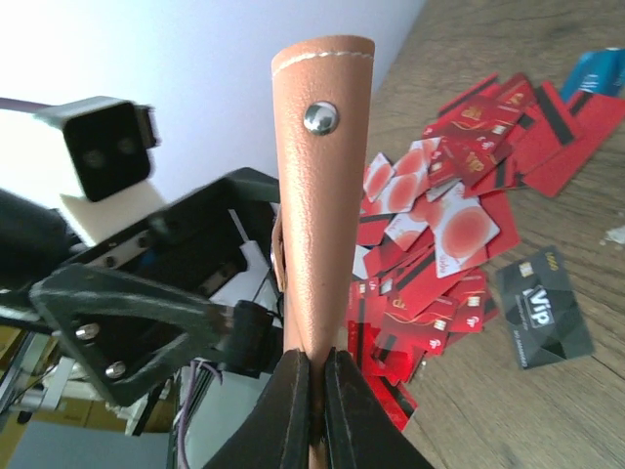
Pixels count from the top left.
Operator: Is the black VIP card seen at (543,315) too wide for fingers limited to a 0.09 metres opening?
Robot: Nope
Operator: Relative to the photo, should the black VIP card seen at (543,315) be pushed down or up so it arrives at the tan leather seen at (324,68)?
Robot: Up
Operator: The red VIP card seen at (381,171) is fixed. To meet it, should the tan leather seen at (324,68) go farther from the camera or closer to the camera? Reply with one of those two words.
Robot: Farther
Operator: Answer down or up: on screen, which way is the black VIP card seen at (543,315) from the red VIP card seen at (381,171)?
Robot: Down
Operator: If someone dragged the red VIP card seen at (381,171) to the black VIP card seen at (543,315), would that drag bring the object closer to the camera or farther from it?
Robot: Closer
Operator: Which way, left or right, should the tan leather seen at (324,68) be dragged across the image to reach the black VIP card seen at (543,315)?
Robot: Right
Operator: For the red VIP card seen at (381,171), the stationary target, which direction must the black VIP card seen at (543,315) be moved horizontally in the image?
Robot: Left
